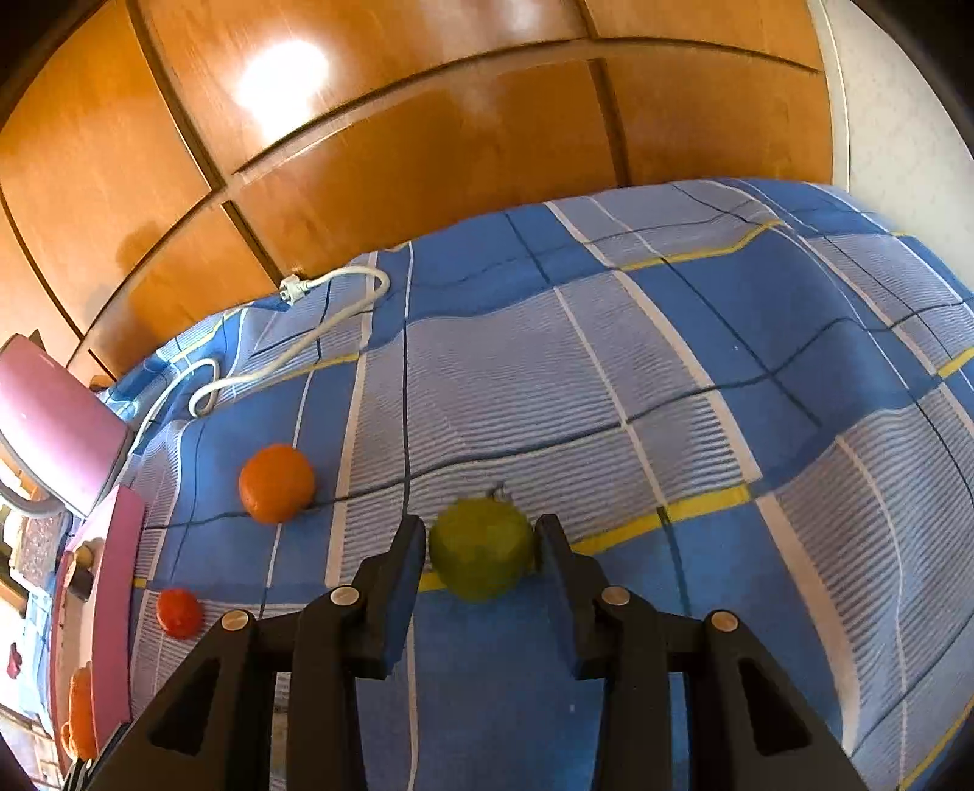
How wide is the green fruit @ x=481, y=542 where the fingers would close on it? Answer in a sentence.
The span of the green fruit @ x=481, y=542 from edge to edge is 3.1 cm.
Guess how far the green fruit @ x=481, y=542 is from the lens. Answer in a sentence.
The green fruit @ x=481, y=542 sits 10.1 cm from the camera.
